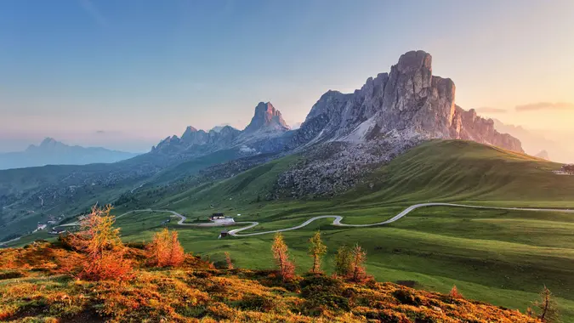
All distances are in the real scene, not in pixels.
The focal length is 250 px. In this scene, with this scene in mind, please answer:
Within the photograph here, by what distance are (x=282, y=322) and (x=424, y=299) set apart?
26.4 m

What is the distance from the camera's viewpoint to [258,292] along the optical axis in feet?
117

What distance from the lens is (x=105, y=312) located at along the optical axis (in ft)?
75.6

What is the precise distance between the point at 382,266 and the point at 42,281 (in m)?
76.2

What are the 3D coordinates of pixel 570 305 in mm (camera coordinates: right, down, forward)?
(53586, 27276, 47406)

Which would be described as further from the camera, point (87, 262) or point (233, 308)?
point (87, 262)

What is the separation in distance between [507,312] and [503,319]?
6467mm

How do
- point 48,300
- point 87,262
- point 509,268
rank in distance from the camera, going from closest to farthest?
point 48,300, point 87,262, point 509,268

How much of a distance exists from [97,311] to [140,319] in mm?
4321

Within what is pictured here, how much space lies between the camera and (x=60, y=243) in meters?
71.9

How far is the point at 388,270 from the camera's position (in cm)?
7156

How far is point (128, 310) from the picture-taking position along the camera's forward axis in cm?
2408

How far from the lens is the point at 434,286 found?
58625mm

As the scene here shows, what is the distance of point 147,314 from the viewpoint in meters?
23.5

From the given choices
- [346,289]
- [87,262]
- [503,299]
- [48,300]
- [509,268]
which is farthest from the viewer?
[509,268]

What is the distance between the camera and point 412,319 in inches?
1202

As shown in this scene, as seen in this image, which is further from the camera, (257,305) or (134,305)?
(257,305)

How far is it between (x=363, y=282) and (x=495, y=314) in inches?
783

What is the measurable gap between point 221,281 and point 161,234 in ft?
116

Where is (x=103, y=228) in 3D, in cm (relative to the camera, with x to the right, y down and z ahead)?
(-2397, 871, 3269)

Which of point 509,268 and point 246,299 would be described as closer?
point 246,299

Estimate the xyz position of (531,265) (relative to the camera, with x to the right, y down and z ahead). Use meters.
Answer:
(59.91, 25.48, 61.28)

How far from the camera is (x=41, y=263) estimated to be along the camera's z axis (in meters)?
54.8
